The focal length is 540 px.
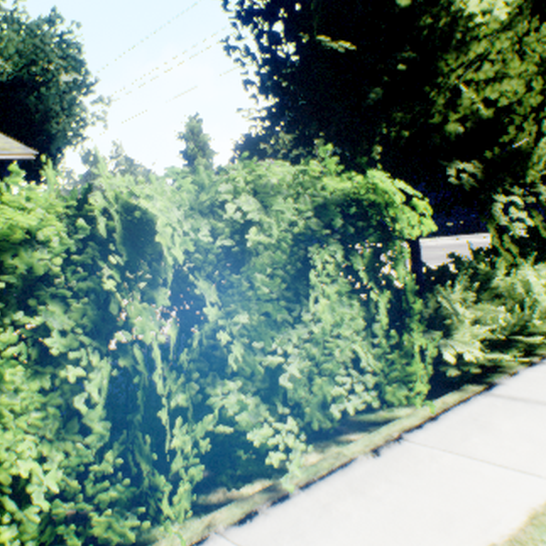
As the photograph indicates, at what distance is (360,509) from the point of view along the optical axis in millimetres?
3457

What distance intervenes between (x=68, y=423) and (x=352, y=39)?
4185 mm

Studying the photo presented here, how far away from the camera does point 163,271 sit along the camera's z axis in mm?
3282

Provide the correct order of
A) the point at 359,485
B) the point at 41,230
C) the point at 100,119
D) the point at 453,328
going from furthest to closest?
the point at 100,119 > the point at 453,328 > the point at 359,485 > the point at 41,230

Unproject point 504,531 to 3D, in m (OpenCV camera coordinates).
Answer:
(1.19, 1.36, 3.18)

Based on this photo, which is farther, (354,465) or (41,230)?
(354,465)

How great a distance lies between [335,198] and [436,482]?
6.93ft

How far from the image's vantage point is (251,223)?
12.8ft

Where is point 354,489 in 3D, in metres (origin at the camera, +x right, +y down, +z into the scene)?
(0.49, 1.39, 3.71)

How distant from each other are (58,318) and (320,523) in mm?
1928

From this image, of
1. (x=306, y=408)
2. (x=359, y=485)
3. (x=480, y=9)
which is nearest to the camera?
(x=359, y=485)

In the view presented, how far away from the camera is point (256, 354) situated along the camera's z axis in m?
4.06

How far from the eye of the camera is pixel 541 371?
597 cm

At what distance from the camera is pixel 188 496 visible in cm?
334

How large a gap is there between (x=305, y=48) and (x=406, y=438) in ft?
11.7

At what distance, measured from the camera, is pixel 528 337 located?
22.2 feet

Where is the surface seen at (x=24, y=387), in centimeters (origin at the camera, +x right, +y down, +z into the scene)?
(-125, 57, 258)

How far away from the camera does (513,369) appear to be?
19.9 ft

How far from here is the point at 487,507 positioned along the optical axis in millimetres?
3421

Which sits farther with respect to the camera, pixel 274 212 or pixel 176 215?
pixel 274 212

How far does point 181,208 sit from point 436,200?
41.2 meters

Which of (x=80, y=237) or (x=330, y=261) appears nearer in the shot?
(x=80, y=237)

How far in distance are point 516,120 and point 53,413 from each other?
15.7ft
